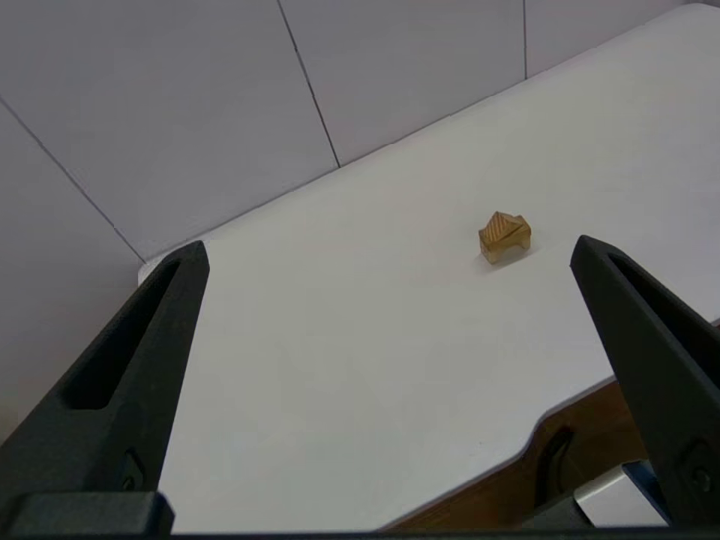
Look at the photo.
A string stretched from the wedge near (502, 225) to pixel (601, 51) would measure 0.554 meters.
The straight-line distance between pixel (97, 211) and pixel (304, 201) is 0.343 meters.
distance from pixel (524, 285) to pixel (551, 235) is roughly 0.094 meters
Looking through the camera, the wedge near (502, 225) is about 0.630 meters away.
